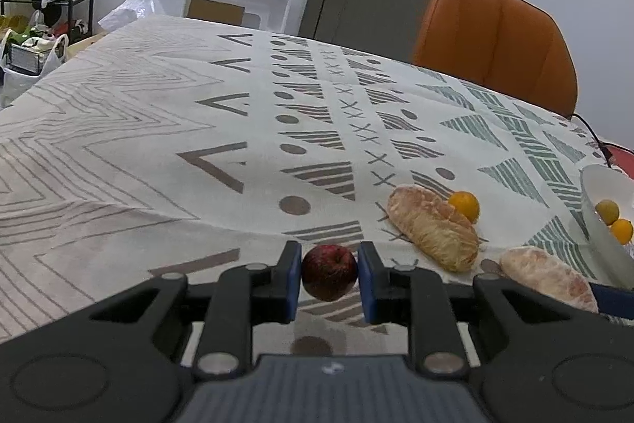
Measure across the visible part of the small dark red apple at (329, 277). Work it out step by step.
Real span: about 2.0 cm
Opposite edges: (329, 244), (329, 301)
Apparent span = 301 - 244 = 57 px
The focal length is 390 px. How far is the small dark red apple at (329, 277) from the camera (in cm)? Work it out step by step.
Distance from the camera = focal length * real span / apparent span = 390 * 2.0 / 57 = 13.7 cm
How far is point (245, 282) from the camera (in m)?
0.092
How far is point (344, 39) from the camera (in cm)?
168.8
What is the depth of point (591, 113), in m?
1.062
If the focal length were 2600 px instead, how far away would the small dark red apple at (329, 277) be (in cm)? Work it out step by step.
Distance from the camera = focal length * real span / apparent span = 2600 * 2.0 / 57 = 91.2 cm
